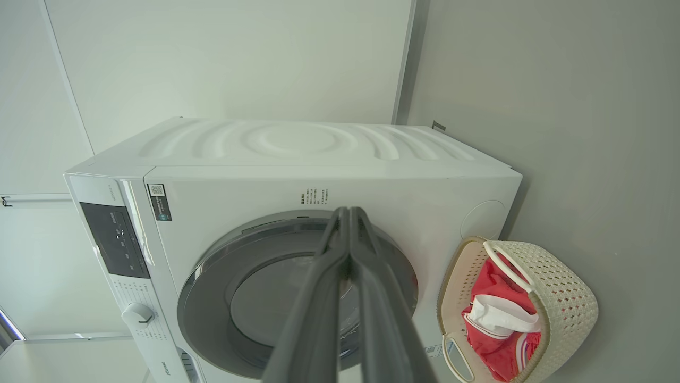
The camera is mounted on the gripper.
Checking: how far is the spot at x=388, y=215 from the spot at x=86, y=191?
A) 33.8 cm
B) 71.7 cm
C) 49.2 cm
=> C) 49.2 cm
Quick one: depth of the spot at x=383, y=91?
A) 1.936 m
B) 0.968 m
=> B) 0.968 m
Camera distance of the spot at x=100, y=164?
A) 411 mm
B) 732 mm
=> A) 411 mm
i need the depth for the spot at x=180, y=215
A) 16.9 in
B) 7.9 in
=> A) 16.9 in
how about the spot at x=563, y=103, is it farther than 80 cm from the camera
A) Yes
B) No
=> B) No
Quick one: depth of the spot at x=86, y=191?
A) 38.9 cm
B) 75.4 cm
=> A) 38.9 cm
